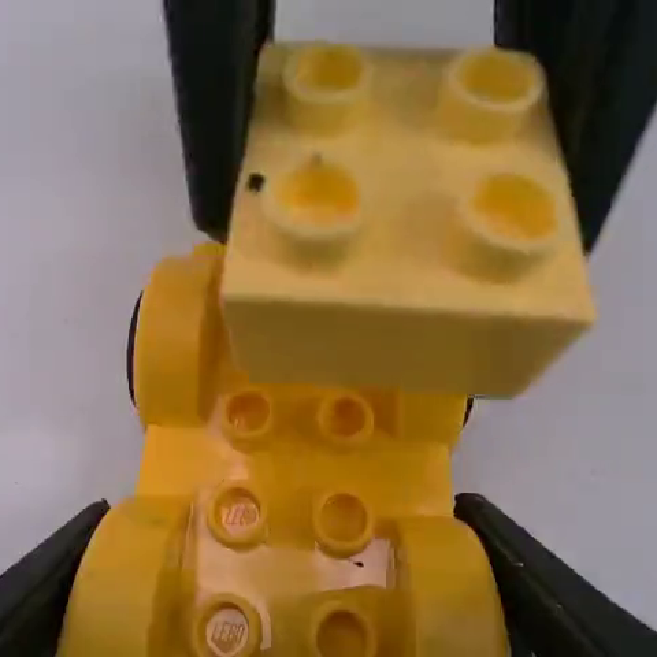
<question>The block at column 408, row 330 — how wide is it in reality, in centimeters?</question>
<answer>3</answer>
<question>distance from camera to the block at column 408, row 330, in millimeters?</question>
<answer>52</answer>
